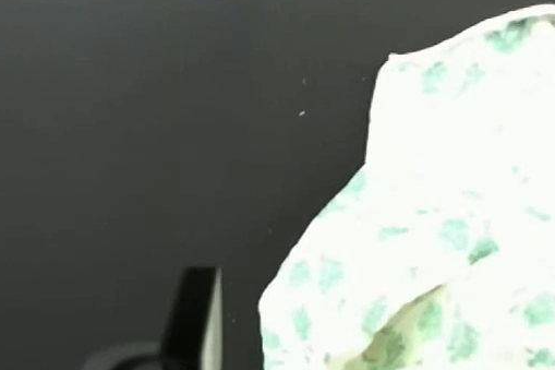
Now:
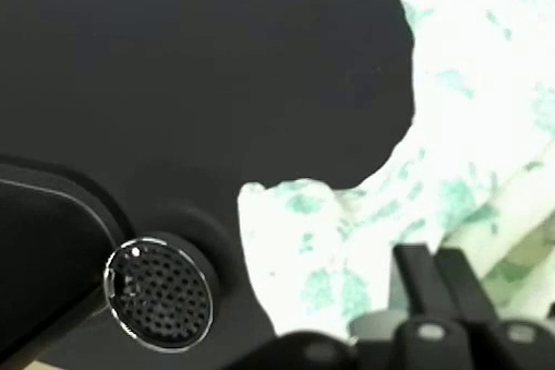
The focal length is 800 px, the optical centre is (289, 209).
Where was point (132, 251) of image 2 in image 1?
out of view
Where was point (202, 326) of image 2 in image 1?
out of view
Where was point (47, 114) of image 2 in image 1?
out of view
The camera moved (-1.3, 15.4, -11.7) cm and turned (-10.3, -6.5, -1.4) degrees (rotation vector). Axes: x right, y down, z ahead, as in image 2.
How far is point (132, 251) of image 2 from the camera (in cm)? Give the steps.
In image 1: out of view, so can't triangulate
Depth by eye ~ 57.0 cm
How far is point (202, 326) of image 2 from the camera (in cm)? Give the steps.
In image 1: out of view, so can't triangulate
Depth by eye ~ 57.0 cm
